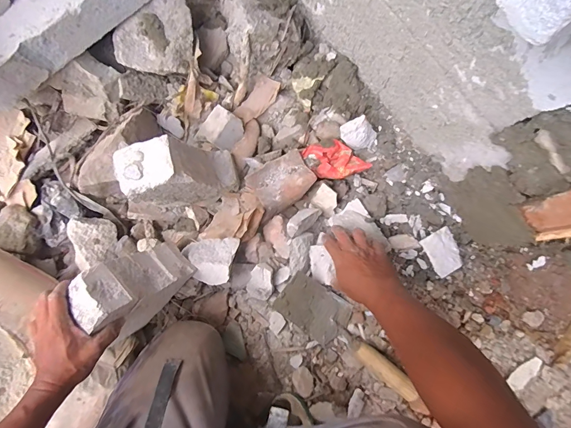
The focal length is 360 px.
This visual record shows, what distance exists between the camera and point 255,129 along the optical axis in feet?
2.376

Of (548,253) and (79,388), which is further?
(548,253)

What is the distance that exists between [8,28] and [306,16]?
1.829 feet

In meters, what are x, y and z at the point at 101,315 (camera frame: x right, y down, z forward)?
(-0.246, 0.135, 0.467)

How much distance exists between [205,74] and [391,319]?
0.615 meters

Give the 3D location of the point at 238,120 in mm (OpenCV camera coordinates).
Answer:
(-95, -185, 700)

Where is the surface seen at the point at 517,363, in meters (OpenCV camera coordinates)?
(0.399, 0.258, 0.663)

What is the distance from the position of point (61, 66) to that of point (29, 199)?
11.33 inches

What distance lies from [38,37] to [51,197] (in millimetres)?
304

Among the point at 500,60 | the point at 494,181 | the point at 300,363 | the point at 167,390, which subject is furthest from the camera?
the point at 300,363

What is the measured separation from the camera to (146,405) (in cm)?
49.1

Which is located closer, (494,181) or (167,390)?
(167,390)

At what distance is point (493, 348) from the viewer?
66.9 cm

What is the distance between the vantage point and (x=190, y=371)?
20.90 inches

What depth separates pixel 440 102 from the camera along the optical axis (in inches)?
22.81

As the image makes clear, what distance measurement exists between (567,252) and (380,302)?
434 millimetres

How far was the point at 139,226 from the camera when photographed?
726 millimetres

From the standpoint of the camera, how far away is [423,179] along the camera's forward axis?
2.322ft

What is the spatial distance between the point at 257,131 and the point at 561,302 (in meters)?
0.649

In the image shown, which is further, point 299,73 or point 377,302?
point 299,73

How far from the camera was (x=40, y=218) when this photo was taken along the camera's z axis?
706 millimetres

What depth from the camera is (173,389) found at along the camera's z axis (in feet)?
1.665

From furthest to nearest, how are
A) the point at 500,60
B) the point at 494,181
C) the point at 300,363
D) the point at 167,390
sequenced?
the point at 300,363, the point at 494,181, the point at 167,390, the point at 500,60
